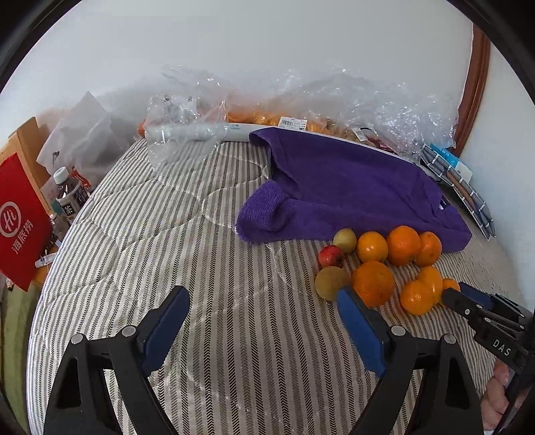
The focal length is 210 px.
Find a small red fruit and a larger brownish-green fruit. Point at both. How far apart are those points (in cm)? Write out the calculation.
Small red fruit: pixel (330, 256), depth: about 16.7 cm
Larger brownish-green fruit: pixel (331, 283), depth: about 14.7 cm
Gap across the image: about 1.9 cm
Depth gap = 16.7 - 14.7 = 2.0 cm
Total distance = sqrt(gap across the image^2 + depth gap^2) = sqrt(1.9^2 + 2.0^2) = 2.8 cm
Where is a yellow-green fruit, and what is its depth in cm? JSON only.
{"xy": [345, 239], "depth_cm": 18.1}
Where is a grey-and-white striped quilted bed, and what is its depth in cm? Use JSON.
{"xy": [167, 234], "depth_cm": 18.5}
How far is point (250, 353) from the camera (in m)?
0.122
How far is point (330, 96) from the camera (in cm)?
38.6
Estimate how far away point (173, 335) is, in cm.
8.3
